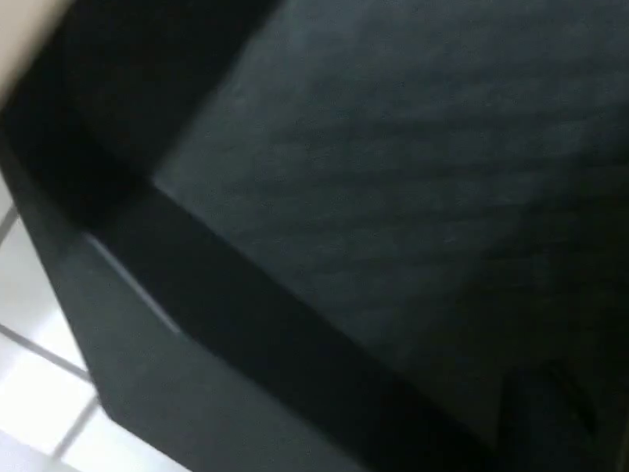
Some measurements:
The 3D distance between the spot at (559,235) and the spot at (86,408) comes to 12.4 cm.
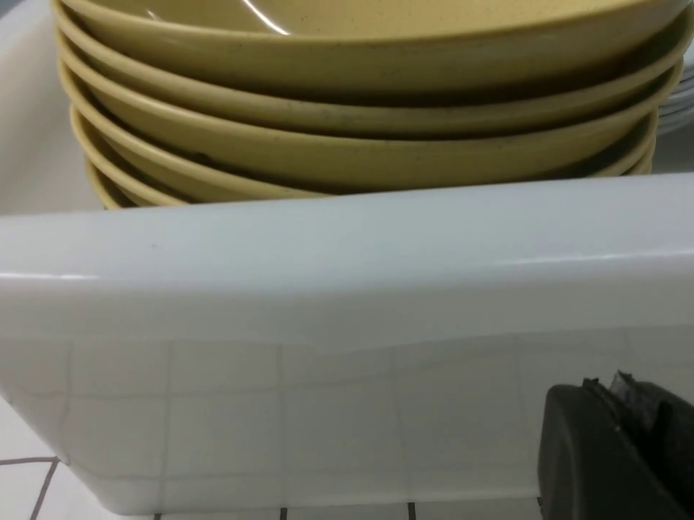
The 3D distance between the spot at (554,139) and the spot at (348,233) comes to 6.9 cm.
